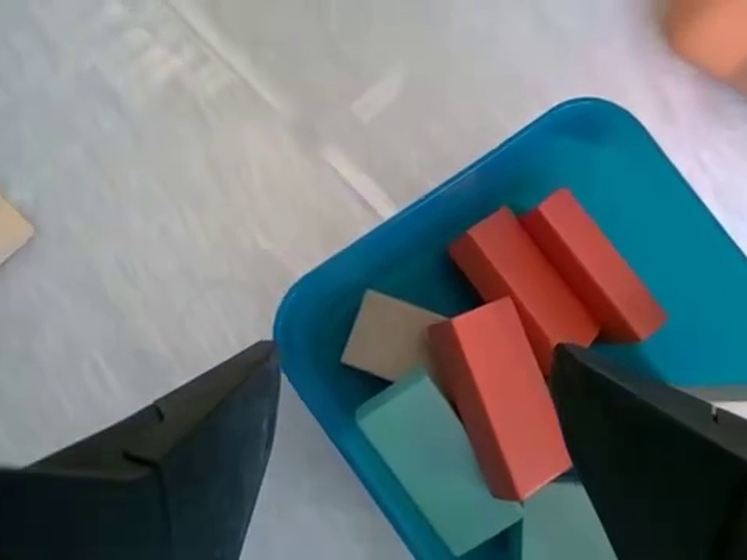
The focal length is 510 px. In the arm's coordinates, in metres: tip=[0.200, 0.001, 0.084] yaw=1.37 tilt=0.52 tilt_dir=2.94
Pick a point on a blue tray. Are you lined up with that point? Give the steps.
Blue tray: at (733, 339)
Spot straight below the gripper: (403, 363)
Error right in the picture ≈ 0.107 m
Error up in the picture ≈ 0.007 m
Picture right, in the arm's axes = (cos(yaw), sin(yaw)) = (cos(1.37), sin(1.37)) = (0.199, 0.980)
Picture up, in the arm's axes = (-sin(yaw), cos(yaw)) = (-0.980, 0.199)
Move = error right × picture right + error up × picture up = 0.107 × (0.199, 0.980) + 0.007 × (-0.980, 0.199) = (0.014, 0.106) m
Goal = tip + move = (0.200, 0.001) + (0.014, 0.106) = (0.214, 0.107) m
Distance to move = √(0.014² + 0.106²) = 0.107 m
Lined up (within 0.02 m)? 0.107 ≥ 0.02, so no
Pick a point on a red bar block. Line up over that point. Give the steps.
Red bar block: at (490, 375)
Spot straight below the gripper: (403, 363)
Error right in the picture ≈ 0.026 m
Error up in the picture ≈ -0.004 m
Picture right, in the arm's axes = (cos(yaw), sin(yaw)) = (cos(1.37), sin(1.37)) = (0.199, 0.980)
Picture up, in the arm's axes = (-sin(yaw), cos(yaw)) = (-0.980, 0.199)
Move = error right × picture right + error up × picture up = 0.026 × (0.199, 0.980) + (-0.004) × (-0.980, 0.199) = (0.009, 0.025) m
Goal = tip + move = (0.200, 0.001) + (0.009, 0.025) = (0.209, 0.026) m
Distance to move = √(0.009² + 0.025²) = 0.027 m
Lined up before the move (within 0.02 m)? 0.027 ≥ 0.02, so no
